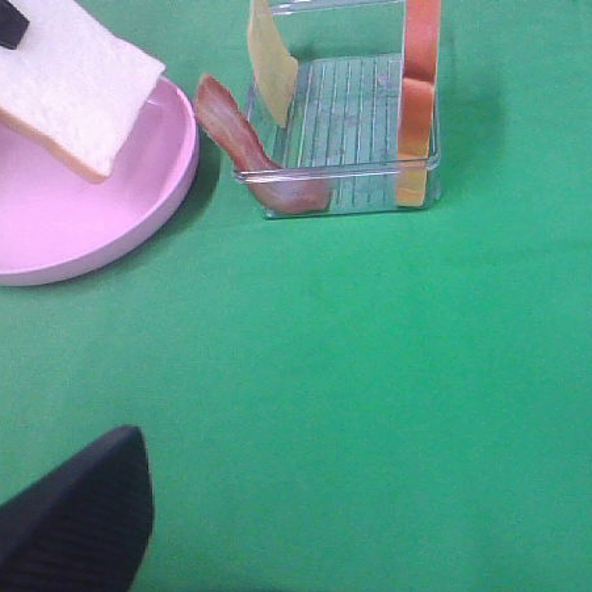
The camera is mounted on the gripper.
Determine whether the plate at (33, 223) lies to the right or left of the gripper in image coordinates.
Left.

Does the bread slice at (75, 84) need moving right or left to be centred horizontally in the frame?
Right.

Which way in the image, up or down, should the robot move the bread slice at (75, 84) to put it at the plate at (33, 223)?
Down.

